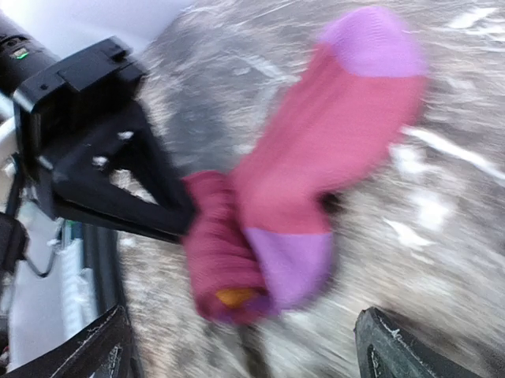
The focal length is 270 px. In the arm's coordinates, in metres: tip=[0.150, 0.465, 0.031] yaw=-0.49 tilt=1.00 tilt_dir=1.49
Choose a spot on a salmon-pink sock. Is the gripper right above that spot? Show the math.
Salmon-pink sock: at (337, 121)
Spot straight below the gripper: (279, 321)
Gap right in the picture ≈ 0.042 m
Gap up in the picture ≈ 0.095 m
Picture right, in the arm's axes = (cos(yaw), sin(yaw)) = (cos(-0.49), sin(-0.49)) = (0.882, -0.471)
Picture up, in the arm's axes = (-sin(yaw), cos(yaw)) = (0.471, 0.882)
Move = gap right · picture right + gap up · picture up = 0.042 · (0.882, -0.471) + 0.095 · (0.471, 0.882) = (0.082, 0.064) m
Target = tip + move = (0.150, 0.465) + (0.082, 0.064) = (0.232, 0.529) m
Distance to move = √(0.082² + 0.064²) = 0.104 m
Lined up (within 0.02 m)? 0.104 ≥ 0.02, so no
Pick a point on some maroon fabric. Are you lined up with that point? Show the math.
Maroon fabric: at (222, 260)
Spot straight below the gripper: (279, 321)
Gap right in the picture ≈ -0.014 m
Gap up in the picture ≈ 0.028 m
Picture right, in the arm's axes = (cos(yaw), sin(yaw)) = (cos(-0.49), sin(-0.49)) = (0.882, -0.471)
Picture up, in the arm's axes = (-sin(yaw), cos(yaw)) = (0.471, 0.882)
Move = gap right · picture right + gap up · picture up = -0.014 · (0.882, -0.471) + 0.028 · (0.471, 0.882) = (0.001, 0.031) m
Target = tip + move = (0.150, 0.465) + (0.001, 0.031) = (0.151, 0.496) m
Distance to move = √(0.001² + 0.031²) = 0.031 m
Lined up (within 0.02 m)? 0.031 ≥ 0.02, so no
